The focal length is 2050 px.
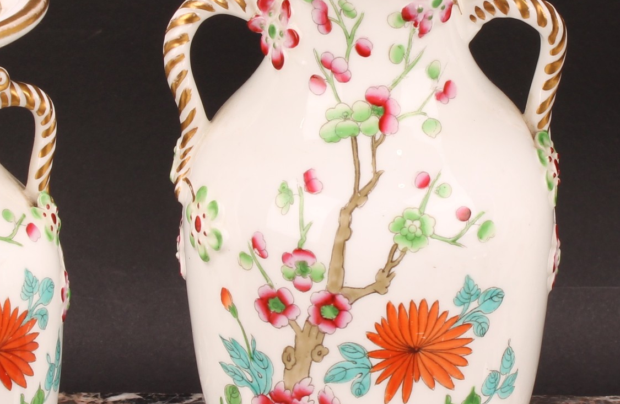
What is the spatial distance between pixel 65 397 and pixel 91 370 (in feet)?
0.69

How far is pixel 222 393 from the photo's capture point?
8.83ft

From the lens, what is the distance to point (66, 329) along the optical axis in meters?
3.62

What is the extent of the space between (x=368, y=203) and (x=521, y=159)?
22cm

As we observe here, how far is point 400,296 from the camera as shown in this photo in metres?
2.51

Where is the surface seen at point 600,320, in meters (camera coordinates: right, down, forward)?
(0.52, 0.21, 3.65)

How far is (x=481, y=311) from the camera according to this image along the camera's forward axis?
100 inches

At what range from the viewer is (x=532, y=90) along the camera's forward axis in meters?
2.65

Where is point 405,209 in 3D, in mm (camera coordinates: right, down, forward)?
(117, 9, 2488)

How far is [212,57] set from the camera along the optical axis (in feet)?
11.8

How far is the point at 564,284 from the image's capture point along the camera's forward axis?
3.70 meters

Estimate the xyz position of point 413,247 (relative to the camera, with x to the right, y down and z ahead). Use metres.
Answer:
(0.13, 0.06, 2.49)

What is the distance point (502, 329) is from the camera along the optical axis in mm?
2589

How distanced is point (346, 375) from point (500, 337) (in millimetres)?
204

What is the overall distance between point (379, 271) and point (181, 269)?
33 cm

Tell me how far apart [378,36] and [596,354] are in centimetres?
124

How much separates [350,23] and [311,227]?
253 mm

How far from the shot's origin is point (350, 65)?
2515mm

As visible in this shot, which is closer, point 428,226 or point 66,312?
point 428,226

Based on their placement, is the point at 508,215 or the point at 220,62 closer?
the point at 508,215

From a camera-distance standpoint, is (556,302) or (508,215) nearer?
(508,215)
